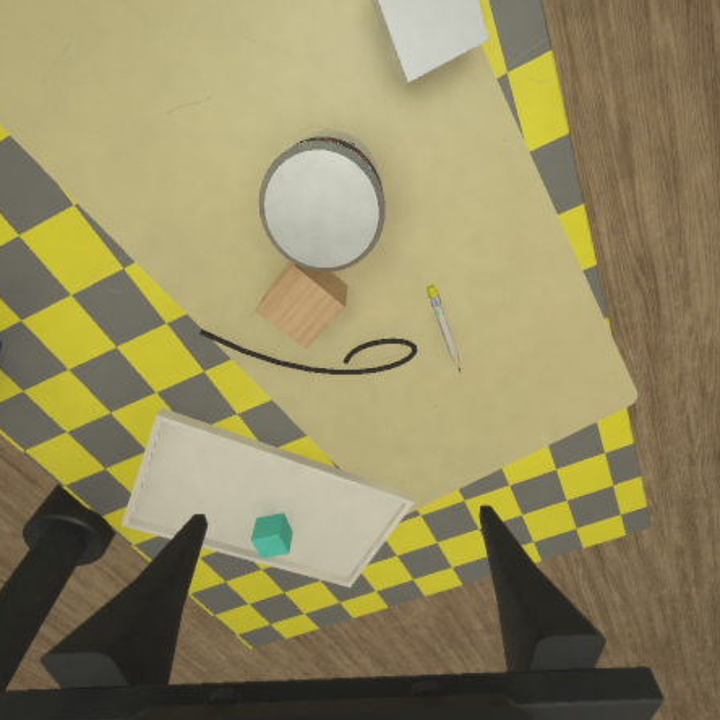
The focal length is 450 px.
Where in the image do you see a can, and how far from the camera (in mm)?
[323, 201], 264 mm

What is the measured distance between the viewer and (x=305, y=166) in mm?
255

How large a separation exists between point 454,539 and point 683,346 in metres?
1.18

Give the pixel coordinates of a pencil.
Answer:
[443, 325]

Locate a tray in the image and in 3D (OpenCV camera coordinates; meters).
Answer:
[260,487], at (-0.113, 0.146, 0.522)

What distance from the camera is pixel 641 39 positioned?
96.6 cm

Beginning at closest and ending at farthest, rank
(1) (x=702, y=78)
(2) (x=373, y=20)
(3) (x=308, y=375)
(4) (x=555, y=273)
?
(2) (x=373, y=20)
(4) (x=555, y=273)
(3) (x=308, y=375)
(1) (x=702, y=78)

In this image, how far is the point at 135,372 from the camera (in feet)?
1.48

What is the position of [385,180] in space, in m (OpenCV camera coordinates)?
(0.021, -0.142, 0.362)

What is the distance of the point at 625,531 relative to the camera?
565 millimetres

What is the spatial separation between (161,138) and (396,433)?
0.34 metres

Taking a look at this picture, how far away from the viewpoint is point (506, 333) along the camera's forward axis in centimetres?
42.6

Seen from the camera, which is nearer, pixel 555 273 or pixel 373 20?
pixel 373 20

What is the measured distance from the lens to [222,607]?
2.108 feet

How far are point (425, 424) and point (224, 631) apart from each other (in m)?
2.09

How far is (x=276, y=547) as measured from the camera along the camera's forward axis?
1.713 feet

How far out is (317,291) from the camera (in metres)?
0.35

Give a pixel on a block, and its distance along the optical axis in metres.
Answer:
(304, 302), 0.359 metres

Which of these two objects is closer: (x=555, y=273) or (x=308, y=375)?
(x=555, y=273)

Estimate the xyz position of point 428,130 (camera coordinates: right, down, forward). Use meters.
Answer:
(0.053, -0.173, 0.344)

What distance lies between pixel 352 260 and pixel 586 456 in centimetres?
38.5
